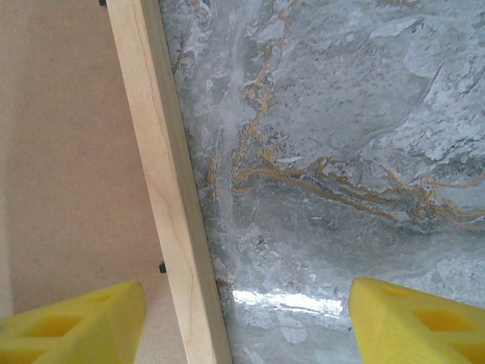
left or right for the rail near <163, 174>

Left

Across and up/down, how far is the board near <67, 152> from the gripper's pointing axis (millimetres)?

88 mm left, then 23 mm up

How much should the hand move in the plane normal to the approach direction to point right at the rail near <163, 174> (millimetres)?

34 mm left, then 22 mm up

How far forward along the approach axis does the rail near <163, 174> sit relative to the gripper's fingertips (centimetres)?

4.3 cm

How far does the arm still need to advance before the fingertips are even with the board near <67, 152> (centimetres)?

6.9 cm

